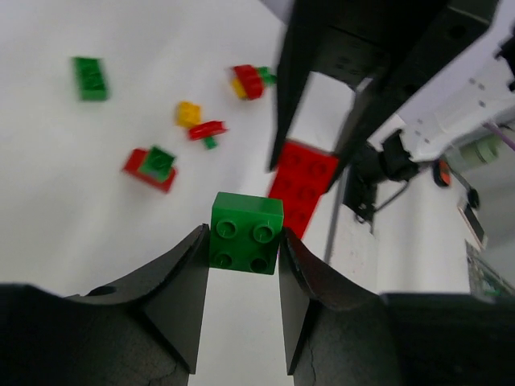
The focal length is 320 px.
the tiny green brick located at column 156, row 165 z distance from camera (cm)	36.5
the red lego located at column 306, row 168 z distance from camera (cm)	18.5
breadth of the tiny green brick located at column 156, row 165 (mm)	33
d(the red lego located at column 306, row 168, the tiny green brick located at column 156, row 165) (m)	0.232
